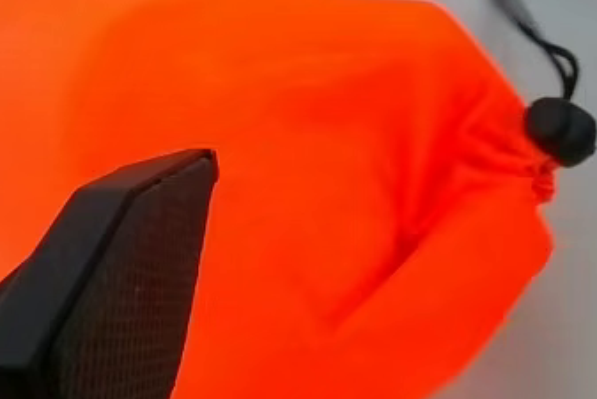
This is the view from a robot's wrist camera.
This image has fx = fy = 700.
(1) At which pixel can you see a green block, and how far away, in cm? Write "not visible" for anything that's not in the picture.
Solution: not visible
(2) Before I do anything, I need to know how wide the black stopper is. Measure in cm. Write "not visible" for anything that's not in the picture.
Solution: 1.7 cm
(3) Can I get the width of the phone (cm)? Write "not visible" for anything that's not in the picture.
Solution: not visible
